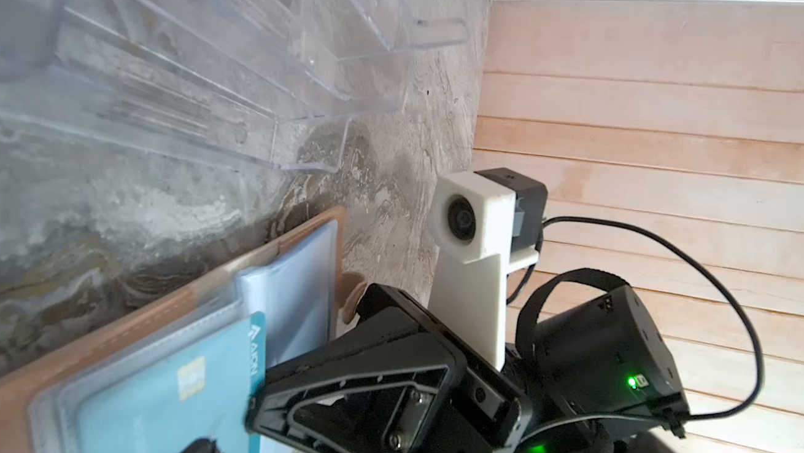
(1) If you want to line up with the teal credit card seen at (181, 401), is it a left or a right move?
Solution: For the teal credit card seen at (181, 401), it's left.
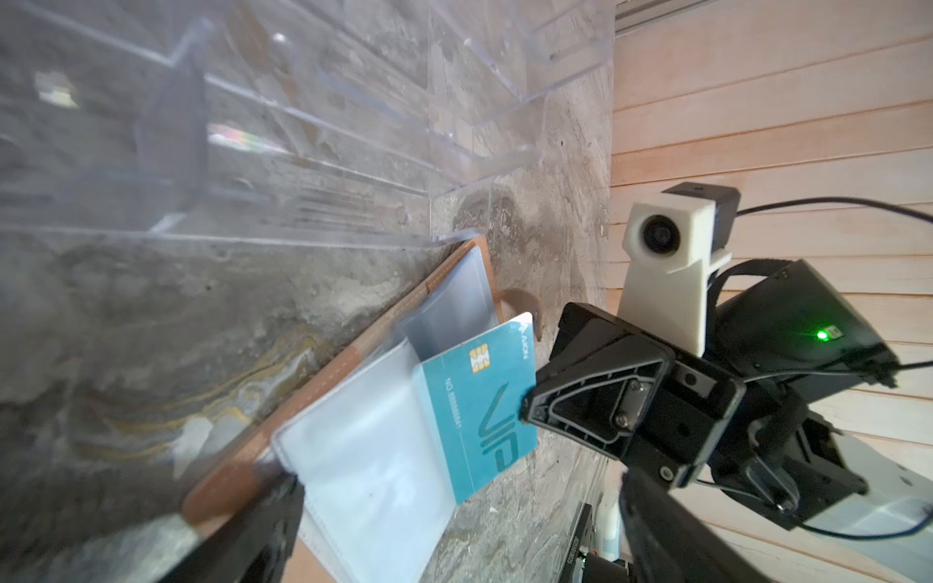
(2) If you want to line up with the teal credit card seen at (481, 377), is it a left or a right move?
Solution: For the teal credit card seen at (481, 377), it's right.
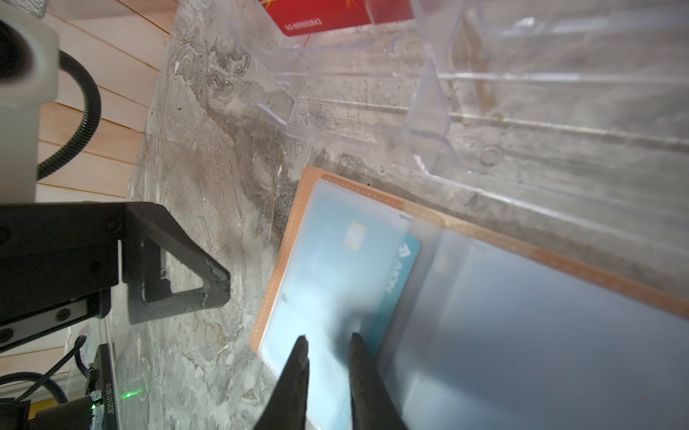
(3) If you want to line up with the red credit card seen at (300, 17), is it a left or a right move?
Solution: For the red credit card seen at (300, 17), it's left.
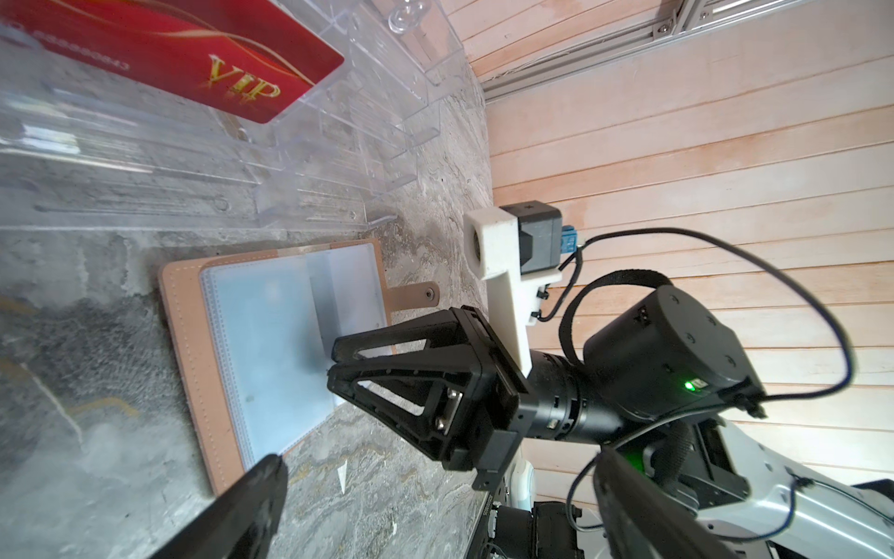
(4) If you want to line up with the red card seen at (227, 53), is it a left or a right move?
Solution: For the red card seen at (227, 53), it's left.
